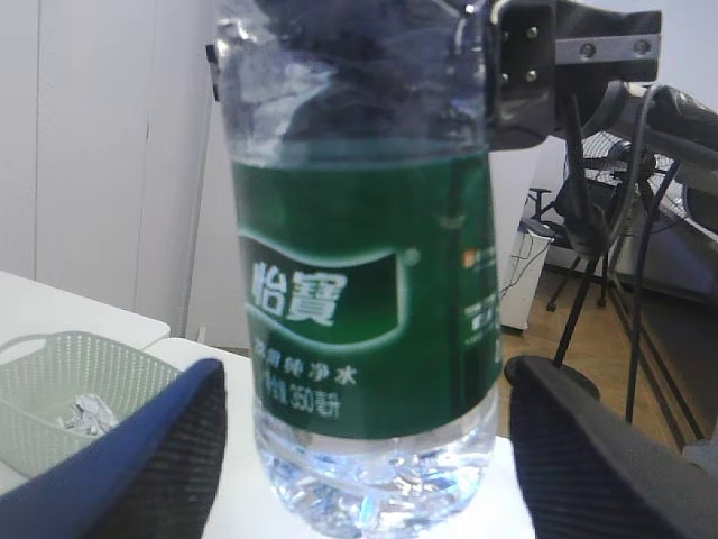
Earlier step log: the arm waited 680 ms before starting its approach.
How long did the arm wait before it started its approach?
The arm waited 680 ms before starting its approach.
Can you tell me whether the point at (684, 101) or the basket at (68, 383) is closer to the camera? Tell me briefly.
The point at (684, 101), I think.
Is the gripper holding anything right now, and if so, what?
There is a clear plastic water bottle with a green label between its dark fingers.
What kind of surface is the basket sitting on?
It is sitting on a plain white tabletop.
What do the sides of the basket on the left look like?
The basket's sides are dotted with lots of small holes.
